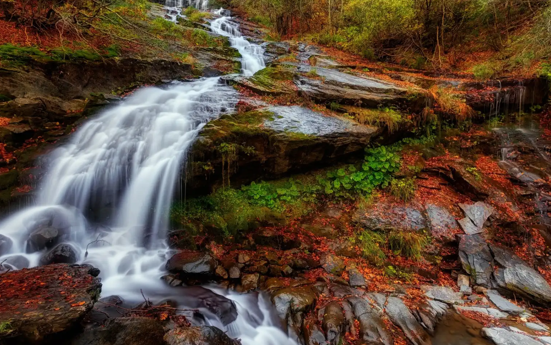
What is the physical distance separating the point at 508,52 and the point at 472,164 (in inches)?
266

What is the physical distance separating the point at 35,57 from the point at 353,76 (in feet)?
32.9

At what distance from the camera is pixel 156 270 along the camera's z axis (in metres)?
5.17

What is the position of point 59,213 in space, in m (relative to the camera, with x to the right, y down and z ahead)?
(-4.49, 0.86, 5.51)

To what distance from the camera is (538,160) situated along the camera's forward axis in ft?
24.4

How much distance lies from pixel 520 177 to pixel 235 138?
6.89 meters

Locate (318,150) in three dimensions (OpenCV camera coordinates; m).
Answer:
(1.05, -0.53, 6.99)

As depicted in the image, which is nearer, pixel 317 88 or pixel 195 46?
pixel 317 88

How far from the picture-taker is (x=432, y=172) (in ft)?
24.8

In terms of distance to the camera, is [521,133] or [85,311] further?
[521,133]

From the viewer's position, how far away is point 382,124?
777 centimetres

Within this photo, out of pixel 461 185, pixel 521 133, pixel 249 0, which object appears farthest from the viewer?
pixel 249 0

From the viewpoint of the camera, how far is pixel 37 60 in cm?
750

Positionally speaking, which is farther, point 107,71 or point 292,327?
point 107,71

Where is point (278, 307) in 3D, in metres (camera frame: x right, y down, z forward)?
(0.04, 2.20, 4.49)

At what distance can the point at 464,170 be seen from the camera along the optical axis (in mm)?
7354

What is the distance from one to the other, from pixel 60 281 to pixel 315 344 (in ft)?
11.9

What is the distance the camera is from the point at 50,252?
477cm

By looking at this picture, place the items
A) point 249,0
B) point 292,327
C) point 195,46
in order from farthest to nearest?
point 249,0 → point 195,46 → point 292,327

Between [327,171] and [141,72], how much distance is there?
7649 millimetres

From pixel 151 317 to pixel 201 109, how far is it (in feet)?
18.9

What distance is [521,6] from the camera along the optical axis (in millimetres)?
11969

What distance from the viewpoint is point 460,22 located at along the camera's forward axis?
13.0 metres
